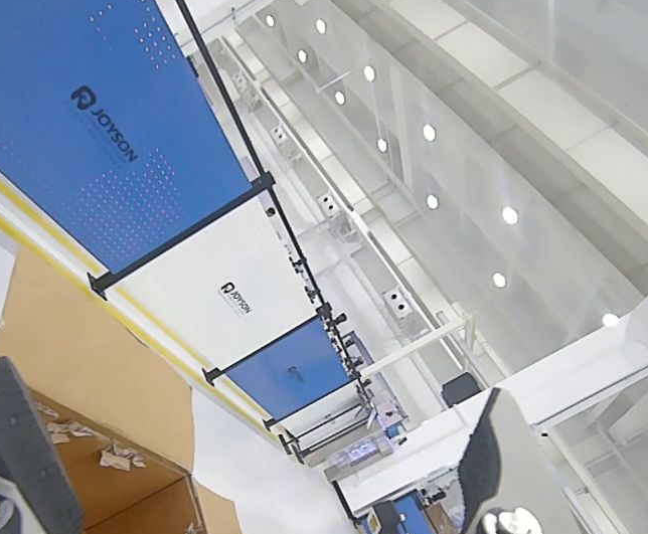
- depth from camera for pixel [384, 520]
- 62.1cm.
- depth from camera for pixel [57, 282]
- 41.5cm.
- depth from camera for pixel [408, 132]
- 1003.0cm.
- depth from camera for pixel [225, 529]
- 55.3cm.
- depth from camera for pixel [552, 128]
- 803.1cm.
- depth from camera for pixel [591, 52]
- 824.7cm.
